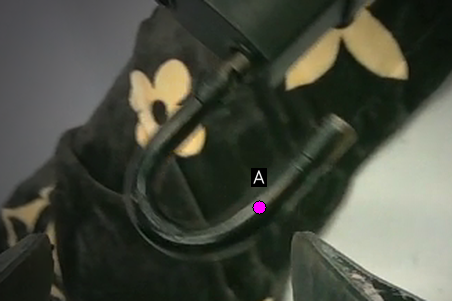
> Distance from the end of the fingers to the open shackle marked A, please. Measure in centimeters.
3.1 centimeters from the fingertips.
